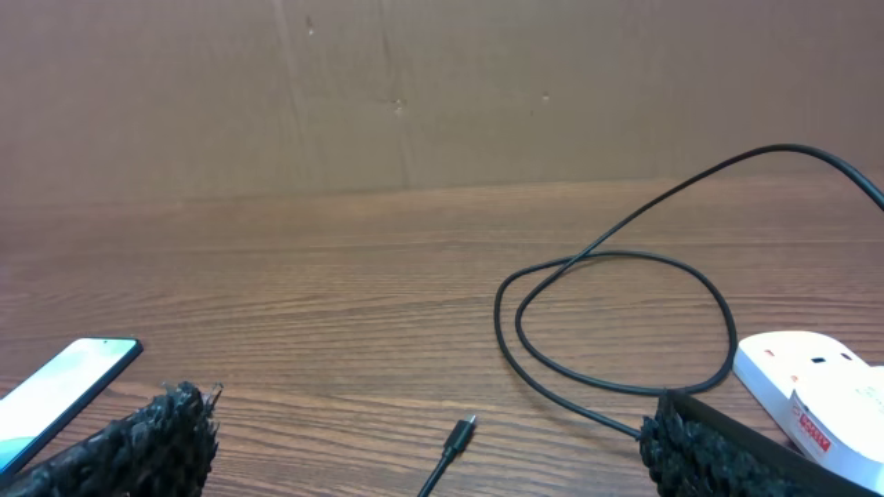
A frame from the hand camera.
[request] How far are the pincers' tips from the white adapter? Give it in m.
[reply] about 0.268m
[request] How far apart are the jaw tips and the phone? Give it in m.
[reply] about 0.413m
